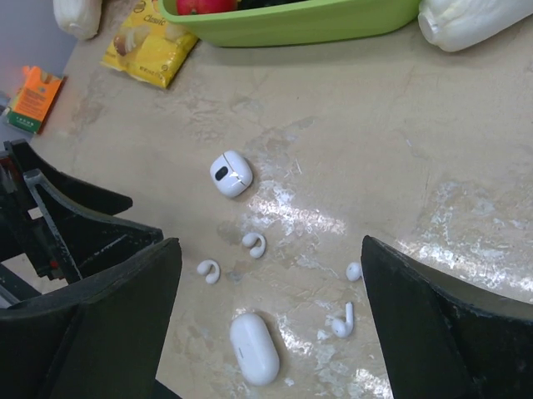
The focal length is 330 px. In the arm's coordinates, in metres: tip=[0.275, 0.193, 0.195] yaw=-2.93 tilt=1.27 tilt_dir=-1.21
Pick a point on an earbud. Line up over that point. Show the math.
Earbud: at (202, 269)
Spot straight below the gripper: (358, 285)
Gap right in the picture ≈ -0.166 m
Gap up in the picture ≈ 0.024 m
Picture right, in the arm's axes = (cos(yaw), sin(yaw)) = (cos(-2.93), sin(-2.93)) = (-0.978, -0.210)
Picture up, in the arm's axes = (-sin(yaw), cos(yaw)) = (0.210, -0.978)
Move = gap right · picture right + gap up · picture up = -0.166 · (-0.978, -0.210) + 0.024 · (0.210, -0.978) = (0.167, 0.011) m
New position = tip + move = (0.275, 0.193) + (0.167, 0.011) = (0.442, 0.204) m
Distance to move = √(0.167² + 0.011²) = 0.167 m
Lined up already (within 0.02 m)? 0.167 ≥ 0.02, so no
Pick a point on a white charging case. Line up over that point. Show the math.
White charging case: at (254, 349)
Spot straight below the gripper: (358, 285)
Gap right in the picture ≈ -0.096 m
Gap up in the picture ≈ -0.056 m
Picture right, in the arm's axes = (cos(yaw), sin(yaw)) = (cos(-2.93), sin(-2.93)) = (-0.978, -0.210)
Picture up, in the arm's axes = (-sin(yaw), cos(yaw)) = (0.210, -0.978)
Move = gap right · picture right + gap up · picture up = -0.096 · (-0.978, -0.210) + (-0.056) · (0.210, -0.978) = (0.082, 0.075) m
New position = tip + move = (0.275, 0.193) + (0.082, 0.075) = (0.357, 0.268) m
Distance to move = √(0.082² + 0.075²) = 0.111 m
Lined up already (within 0.02 m)? 0.111 ≥ 0.02, so no
